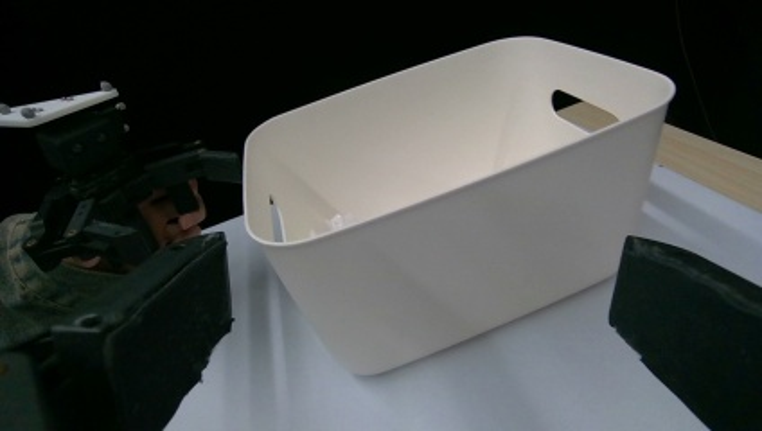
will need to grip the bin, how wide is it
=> 9 inches.
